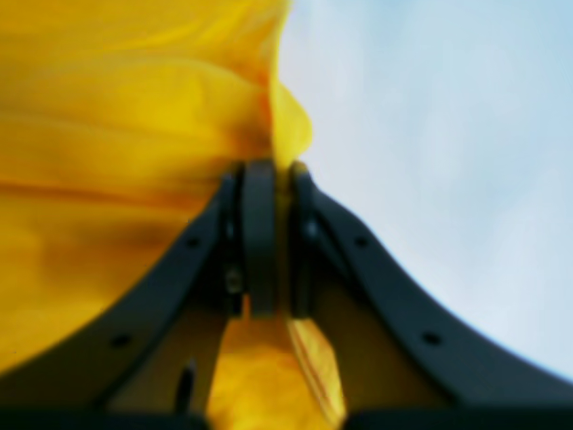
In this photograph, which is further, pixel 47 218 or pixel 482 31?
pixel 482 31

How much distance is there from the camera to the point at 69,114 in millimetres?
142

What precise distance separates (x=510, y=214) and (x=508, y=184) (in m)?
0.015

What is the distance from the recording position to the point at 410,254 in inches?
7.24

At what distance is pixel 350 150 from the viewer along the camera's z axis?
185mm

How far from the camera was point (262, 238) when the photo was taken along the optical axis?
91mm

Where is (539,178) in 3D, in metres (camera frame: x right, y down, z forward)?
(0.130, -0.019, 0.194)

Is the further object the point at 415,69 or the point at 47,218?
the point at 415,69

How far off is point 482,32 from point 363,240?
0.565 ft

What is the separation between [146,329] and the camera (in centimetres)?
6.0

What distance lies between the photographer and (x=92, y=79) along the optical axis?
0.143 meters

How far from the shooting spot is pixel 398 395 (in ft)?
0.205

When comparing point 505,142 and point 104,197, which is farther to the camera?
point 505,142

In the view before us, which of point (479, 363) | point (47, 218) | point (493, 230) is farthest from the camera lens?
point (493, 230)

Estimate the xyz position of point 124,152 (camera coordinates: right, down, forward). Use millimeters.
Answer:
(-62, -24, 140)

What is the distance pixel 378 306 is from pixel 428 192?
0.136 meters

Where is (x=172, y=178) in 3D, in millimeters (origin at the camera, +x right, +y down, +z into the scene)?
(-44, -14, 142)

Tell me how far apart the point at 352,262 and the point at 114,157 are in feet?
0.348

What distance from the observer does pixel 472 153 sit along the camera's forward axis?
191 millimetres

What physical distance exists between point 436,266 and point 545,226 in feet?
0.205

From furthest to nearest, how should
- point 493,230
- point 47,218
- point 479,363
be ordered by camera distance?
point 493,230, point 47,218, point 479,363

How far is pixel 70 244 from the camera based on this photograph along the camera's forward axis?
139 mm

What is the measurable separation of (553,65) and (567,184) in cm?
6.4
